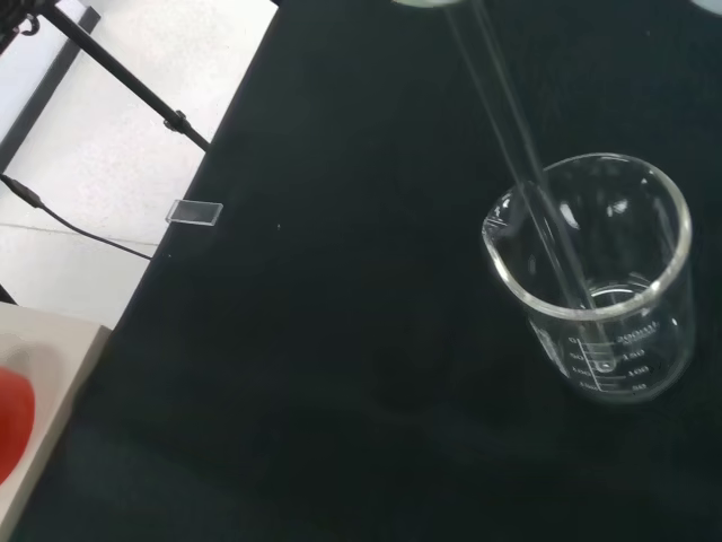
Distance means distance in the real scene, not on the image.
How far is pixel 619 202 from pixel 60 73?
7.701ft

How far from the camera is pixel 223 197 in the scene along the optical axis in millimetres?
493

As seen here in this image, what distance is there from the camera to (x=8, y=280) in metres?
1.826

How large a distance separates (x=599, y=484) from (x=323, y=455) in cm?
13.7

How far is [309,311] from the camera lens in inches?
16.17

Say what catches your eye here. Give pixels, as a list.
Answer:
- beaker (598, 282)

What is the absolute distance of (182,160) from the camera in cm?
177.2

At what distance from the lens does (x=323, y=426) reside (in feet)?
1.212

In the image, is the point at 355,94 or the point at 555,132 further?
the point at 355,94

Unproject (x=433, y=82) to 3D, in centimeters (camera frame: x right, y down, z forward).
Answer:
(4.6, -12.6, 46.1)

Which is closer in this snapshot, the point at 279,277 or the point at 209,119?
the point at 279,277

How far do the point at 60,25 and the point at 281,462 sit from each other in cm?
70.2

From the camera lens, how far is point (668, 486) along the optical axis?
11.32 inches

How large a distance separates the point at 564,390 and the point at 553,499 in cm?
5.0

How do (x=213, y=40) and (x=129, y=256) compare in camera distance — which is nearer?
(x=129, y=256)

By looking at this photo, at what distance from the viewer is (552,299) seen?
31.0cm

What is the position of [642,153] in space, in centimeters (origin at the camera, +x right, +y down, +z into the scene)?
(14.8, -6.3, 36.9)

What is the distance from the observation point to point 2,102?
2129 mm
